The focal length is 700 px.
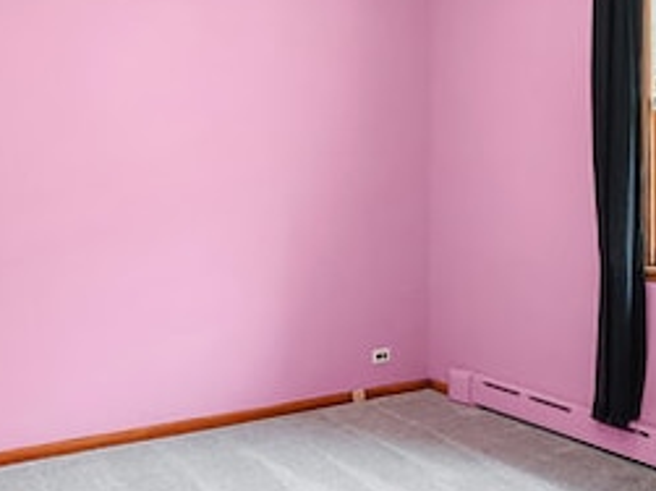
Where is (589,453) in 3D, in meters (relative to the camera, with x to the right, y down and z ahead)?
(1.21, 0.99, 3.86)

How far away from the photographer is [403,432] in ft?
13.1

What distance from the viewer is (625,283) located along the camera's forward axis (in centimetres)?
369

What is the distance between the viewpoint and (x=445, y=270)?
4685mm

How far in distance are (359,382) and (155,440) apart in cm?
138

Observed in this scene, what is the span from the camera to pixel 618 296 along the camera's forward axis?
12.2ft

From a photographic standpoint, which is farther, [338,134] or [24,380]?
[338,134]

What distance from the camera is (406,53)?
4543 mm

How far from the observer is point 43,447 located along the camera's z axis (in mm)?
3268

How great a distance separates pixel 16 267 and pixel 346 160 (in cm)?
206

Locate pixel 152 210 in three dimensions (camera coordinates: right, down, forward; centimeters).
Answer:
(-94, -19, 356)

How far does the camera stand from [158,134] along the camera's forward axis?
3.54 metres

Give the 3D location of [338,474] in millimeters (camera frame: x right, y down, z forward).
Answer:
(5, 1032, 3380)

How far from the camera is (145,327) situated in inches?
141

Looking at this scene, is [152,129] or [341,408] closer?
[152,129]

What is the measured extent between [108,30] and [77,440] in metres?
2.05

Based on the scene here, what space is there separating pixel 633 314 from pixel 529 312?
0.64m

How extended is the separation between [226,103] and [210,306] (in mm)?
1125

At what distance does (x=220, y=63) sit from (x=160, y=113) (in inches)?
18.5

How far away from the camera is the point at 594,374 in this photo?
12.9ft

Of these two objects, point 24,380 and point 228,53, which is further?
point 228,53
